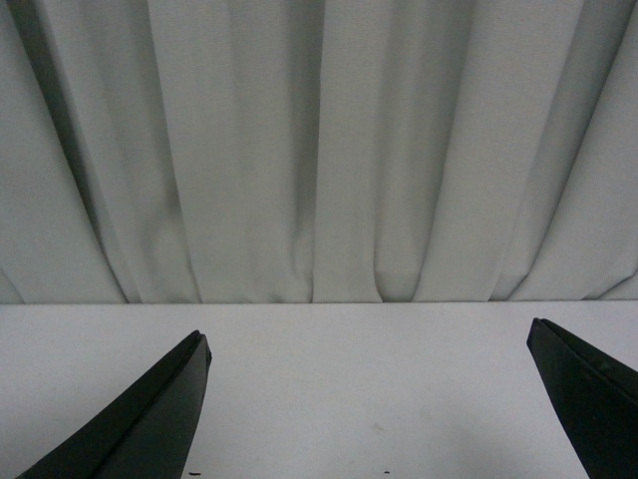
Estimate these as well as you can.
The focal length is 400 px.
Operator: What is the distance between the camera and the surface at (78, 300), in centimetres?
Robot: Around 51 centimetres.
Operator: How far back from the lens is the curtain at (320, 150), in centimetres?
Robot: Roughly 36 centimetres from the viewpoint.
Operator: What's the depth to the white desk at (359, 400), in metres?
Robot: About 0.38 metres from the camera.
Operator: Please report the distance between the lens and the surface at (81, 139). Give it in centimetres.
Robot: Depth: 37 centimetres.
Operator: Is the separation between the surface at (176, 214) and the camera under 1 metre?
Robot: Yes.
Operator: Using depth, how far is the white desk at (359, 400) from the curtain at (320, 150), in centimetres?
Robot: It's about 24 centimetres.
